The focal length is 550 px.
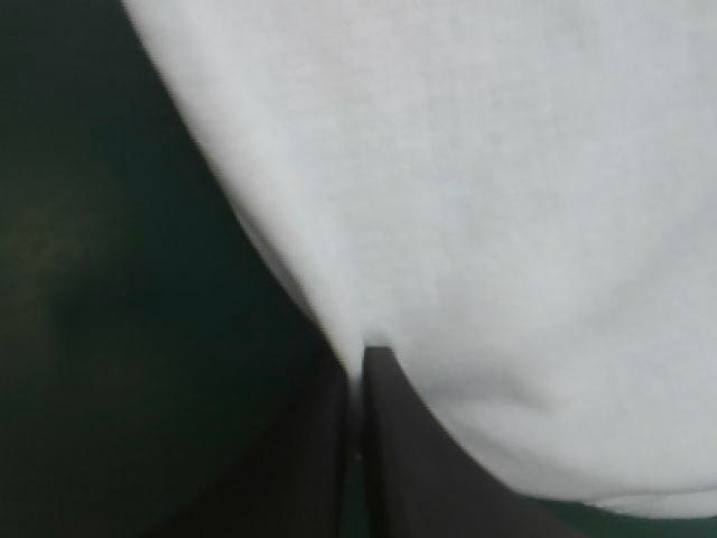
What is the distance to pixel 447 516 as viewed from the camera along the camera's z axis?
62mm

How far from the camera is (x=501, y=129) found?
0.12 metres

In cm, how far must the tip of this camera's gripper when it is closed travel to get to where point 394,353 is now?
1.0

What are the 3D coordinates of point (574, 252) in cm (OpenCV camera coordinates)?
(5.0, 0.3, 12.7)

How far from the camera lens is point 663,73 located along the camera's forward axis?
0.404 ft

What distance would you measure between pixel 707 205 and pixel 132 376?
0.13 meters

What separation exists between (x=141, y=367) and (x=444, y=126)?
0.262 feet

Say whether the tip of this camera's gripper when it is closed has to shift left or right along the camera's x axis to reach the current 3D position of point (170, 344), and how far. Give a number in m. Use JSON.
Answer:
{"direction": "left", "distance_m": 0.039}

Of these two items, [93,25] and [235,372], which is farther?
[235,372]

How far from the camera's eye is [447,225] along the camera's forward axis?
0.12m

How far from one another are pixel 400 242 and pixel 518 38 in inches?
1.92

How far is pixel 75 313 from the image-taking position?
0.11 meters

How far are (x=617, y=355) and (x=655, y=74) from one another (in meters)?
0.07

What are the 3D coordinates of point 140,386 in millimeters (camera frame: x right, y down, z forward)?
(-44, 30, 115)

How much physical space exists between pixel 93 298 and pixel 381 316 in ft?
0.19

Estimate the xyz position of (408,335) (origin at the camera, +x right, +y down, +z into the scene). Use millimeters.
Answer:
(12, 21, 122)

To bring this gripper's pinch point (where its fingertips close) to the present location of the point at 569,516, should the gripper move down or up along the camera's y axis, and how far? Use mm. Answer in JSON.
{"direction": "down", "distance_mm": 38}

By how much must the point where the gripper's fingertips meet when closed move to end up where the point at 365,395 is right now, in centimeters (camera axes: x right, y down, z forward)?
(0.1, -0.4, -2.0)

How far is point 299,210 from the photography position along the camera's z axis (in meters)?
0.11

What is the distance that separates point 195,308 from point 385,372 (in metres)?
0.04

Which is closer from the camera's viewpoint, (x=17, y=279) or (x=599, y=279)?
(x=17, y=279)

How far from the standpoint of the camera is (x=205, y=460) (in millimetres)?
122

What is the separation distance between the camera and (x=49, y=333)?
0.359 feet

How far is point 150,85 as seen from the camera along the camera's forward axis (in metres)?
0.10

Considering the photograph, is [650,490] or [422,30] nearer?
[422,30]
